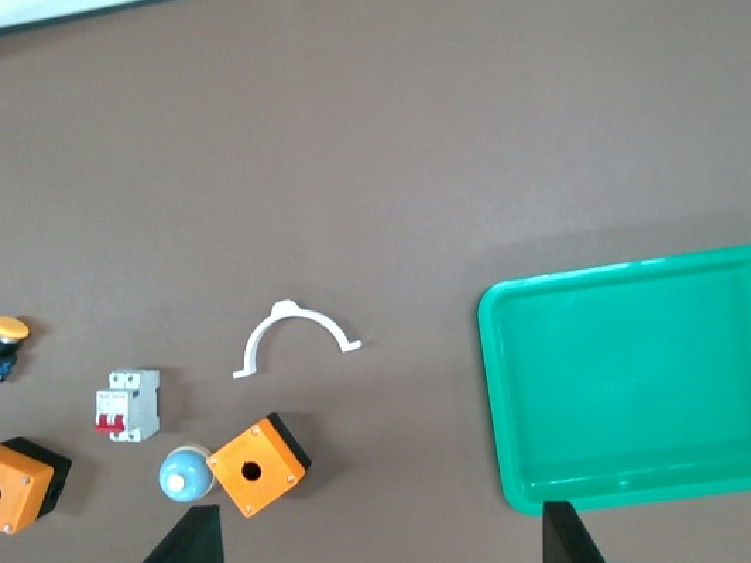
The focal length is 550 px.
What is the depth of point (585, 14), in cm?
59.8
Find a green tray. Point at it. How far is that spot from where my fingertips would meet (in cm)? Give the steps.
Where the fingertips would meet: at (382, 512), depth: about 16.4 cm
Green tray: at (645, 383), depth: about 61.5 cm
Ahead = object depth - fingertip depth = 61.5 - 16.4 = 45.1 cm
Right of the fingertips: about 26.8 cm
Down from the fingertips: about 1.8 cm
Total distance = sqrt(ahead^2 + right^2 + down^2) = sqrt(45.1^2 + 26.8^2 + 1.8^2) = 52.5 cm
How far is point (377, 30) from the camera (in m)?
0.612
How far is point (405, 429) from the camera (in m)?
0.635
